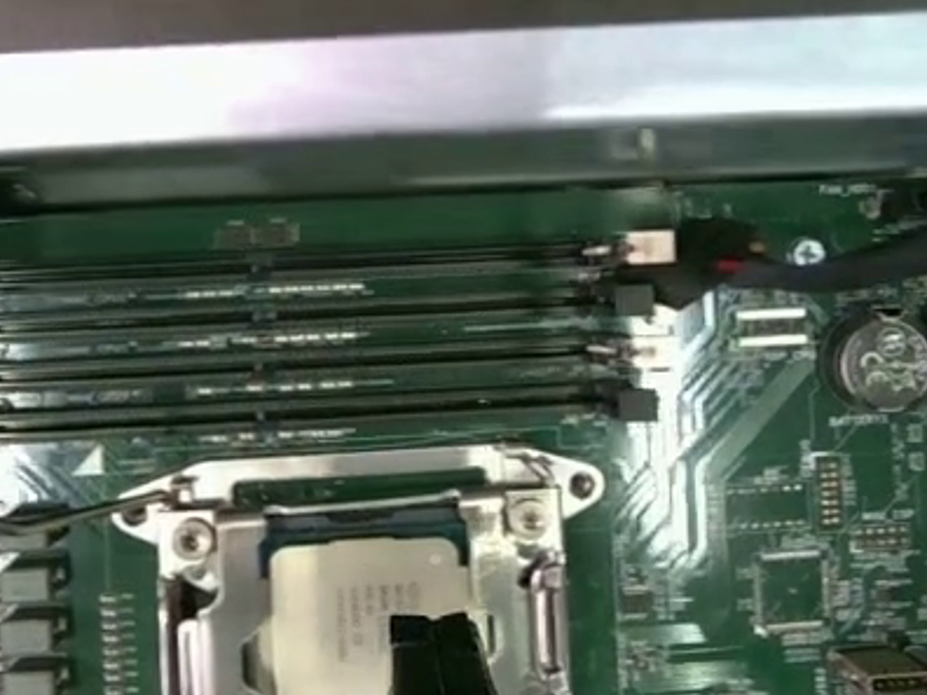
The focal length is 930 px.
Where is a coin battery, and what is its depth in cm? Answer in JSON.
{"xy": [876, 359], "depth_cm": 19.5}
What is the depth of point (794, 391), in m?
0.200
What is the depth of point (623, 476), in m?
0.198
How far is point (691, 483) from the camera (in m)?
0.198
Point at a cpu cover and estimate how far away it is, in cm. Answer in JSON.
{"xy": [371, 490], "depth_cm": 19.3}
